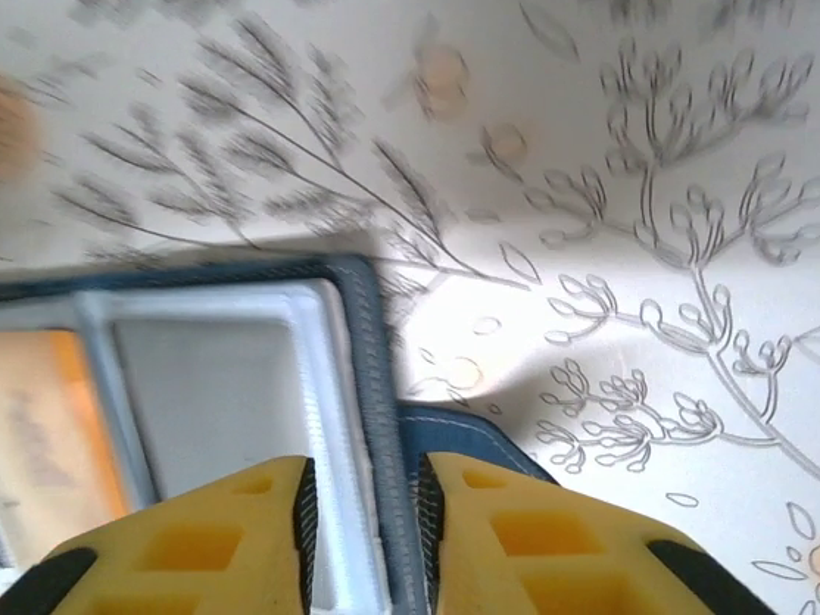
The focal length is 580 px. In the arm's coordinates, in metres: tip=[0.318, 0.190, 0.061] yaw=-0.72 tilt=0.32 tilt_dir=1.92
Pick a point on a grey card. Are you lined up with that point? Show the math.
Grey card: at (202, 409)
Where the gripper would land: (421, 351)
Gap right in the picture ≈ -0.056 m
Gap up in the picture ≈ -0.017 m
Picture right, in the arm's axes = (cos(yaw), sin(yaw)) = (cos(-0.72), sin(-0.72)) = (0.752, -0.659)
Picture up, in the arm's axes = (-sin(yaw), cos(yaw)) = (0.659, 0.752)
Move = gap right × picture right + gap up × picture up = -0.056 × (0.752, -0.659) + (-0.017) × (0.659, 0.752) = (-0.053, 0.024) m
Target = tip + move = (0.318, 0.190) + (-0.053, 0.024) = (0.265, 0.214) m
Distance to move = √((-0.053)² + 0.024²) = 0.058 m
Lined up (within 0.02 m)? 0.058 ≥ 0.02, so no
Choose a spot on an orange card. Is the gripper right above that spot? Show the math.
Orange card: at (25, 424)
Where the gripper would land: (421, 351)
Gap right in the picture ≈ -0.115 m
Gap up in the picture ≈ -0.030 m
Picture right, in the arm's axes = (cos(yaw), sin(yaw)) = (cos(-0.72), sin(-0.72)) = (0.752, -0.659)
Picture up, in the arm's axes = (-sin(yaw), cos(yaw)) = (0.659, 0.752)
Move = gap right × picture right + gap up × picture up = -0.115 × (0.752, -0.659) + (-0.030) × (0.659, 0.752) = (-0.106, 0.053) m
Target = tip + move = (0.318, 0.190) + (-0.106, 0.053) = (0.212, 0.243) m
Distance to move = √((-0.106)² + 0.053²) = 0.119 m
Lined up (within 0.02 m)? 0.119 ≥ 0.02, so no
